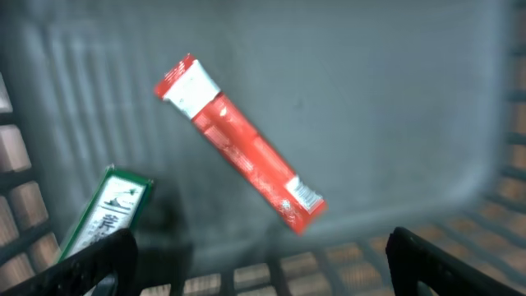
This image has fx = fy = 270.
Prompt: Is the gripper pointing at the red packet at x=186, y=87 tightly enough, meaning within 3 cm?
a) Yes
b) No
Response: b

Prompt: Is the gripper pointing at the green packet at x=112, y=213 tightly enough, meaning within 4.1 cm?
a) Yes
b) No
Response: b

Prompt: Given the gripper's current pointing direction, how far ahead of the fingertips is the red packet at x=186, y=87?
a) 3 cm
b) 12 cm
c) 6 cm
Response: b

Prompt: By how much should the gripper move forward to bring its tips level with the green packet at x=112, y=213?
a) 11 cm
b) 6 cm
Response: b

